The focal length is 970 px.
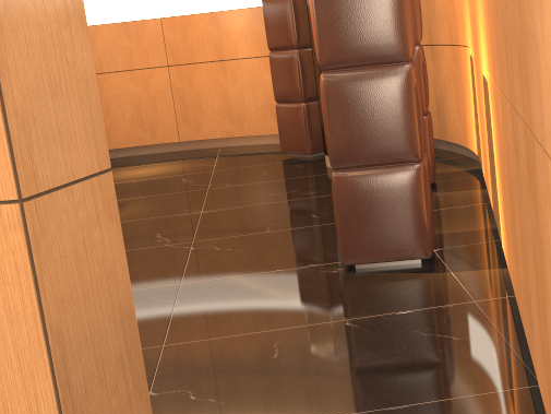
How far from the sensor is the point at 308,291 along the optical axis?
4.64m

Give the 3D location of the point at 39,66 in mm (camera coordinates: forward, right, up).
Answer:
(2341, -546, 329)

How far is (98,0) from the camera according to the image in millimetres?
10631

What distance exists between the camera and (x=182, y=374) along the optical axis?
374cm

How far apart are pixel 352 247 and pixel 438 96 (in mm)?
3875

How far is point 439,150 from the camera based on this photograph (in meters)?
8.58

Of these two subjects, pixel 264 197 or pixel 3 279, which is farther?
pixel 264 197

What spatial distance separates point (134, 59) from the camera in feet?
35.2

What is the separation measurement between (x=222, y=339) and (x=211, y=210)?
9.96 ft

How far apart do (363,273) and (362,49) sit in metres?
1.10

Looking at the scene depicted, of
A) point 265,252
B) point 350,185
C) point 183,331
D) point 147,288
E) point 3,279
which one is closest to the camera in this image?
point 3,279

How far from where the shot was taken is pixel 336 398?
3.28 meters

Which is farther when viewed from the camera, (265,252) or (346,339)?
(265,252)

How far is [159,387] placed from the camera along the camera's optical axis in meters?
3.64

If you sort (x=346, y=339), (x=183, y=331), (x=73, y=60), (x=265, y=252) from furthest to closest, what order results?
1. (x=265, y=252)
2. (x=183, y=331)
3. (x=346, y=339)
4. (x=73, y=60)

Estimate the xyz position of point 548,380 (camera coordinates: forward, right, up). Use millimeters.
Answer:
(2485, 717, -458)

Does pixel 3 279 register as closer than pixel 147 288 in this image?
Yes

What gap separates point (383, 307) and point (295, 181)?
12.2 ft

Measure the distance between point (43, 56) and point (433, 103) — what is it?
6.45 meters

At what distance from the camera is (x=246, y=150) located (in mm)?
10259

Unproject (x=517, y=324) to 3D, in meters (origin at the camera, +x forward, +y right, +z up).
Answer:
(3.74, 0.95, -0.47)

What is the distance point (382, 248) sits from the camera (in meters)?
4.80

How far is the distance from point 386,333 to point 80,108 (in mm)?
1822
